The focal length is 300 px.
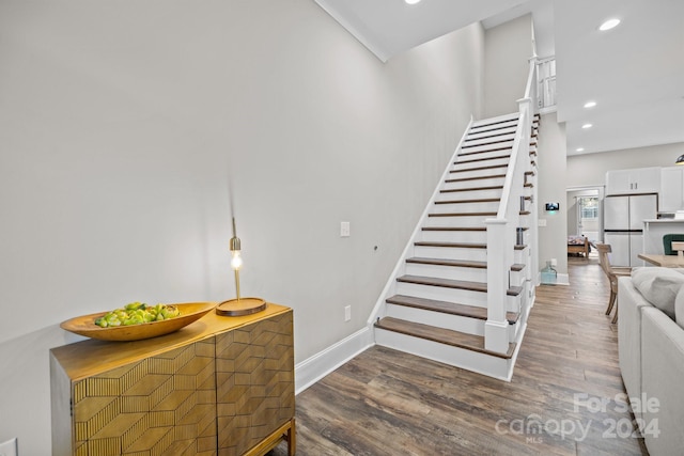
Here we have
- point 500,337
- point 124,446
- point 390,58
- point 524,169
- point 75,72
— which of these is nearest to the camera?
point 124,446

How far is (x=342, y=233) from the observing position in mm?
2434

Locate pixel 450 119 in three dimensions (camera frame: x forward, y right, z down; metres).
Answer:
(4.84, 1.77, -1.78)

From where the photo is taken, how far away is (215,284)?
5.21ft

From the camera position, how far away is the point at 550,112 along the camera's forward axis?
5.53 meters

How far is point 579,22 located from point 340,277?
335 cm

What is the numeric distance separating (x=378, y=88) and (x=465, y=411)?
2.75m

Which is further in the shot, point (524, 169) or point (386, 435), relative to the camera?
point (524, 169)

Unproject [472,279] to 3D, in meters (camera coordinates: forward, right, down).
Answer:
(3.01, 1.33, 0.52)

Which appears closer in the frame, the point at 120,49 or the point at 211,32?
the point at 120,49

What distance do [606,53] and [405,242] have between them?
3.13 metres

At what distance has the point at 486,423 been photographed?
5.58ft

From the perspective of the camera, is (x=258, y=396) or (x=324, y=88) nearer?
(x=258, y=396)

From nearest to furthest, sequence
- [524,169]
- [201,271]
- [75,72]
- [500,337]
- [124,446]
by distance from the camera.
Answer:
[124,446] → [75,72] → [201,271] → [500,337] → [524,169]

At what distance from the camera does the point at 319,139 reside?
87.3 inches

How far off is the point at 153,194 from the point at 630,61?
514 centimetres

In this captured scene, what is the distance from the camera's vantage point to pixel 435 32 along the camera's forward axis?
2490mm

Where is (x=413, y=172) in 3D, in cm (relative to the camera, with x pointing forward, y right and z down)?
(360, 86, -68)

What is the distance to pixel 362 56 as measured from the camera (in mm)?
2656

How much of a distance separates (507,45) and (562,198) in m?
3.75

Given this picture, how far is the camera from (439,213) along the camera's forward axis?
4.01m

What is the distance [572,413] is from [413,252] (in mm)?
2027

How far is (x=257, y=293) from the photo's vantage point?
1785mm
